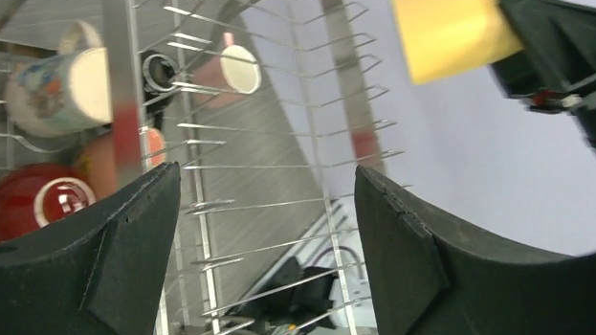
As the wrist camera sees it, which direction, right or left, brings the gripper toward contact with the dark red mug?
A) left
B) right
A
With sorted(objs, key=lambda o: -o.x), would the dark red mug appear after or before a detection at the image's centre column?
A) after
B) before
A
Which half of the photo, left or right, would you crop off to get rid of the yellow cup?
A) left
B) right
B
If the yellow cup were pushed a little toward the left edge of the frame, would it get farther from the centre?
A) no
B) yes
A
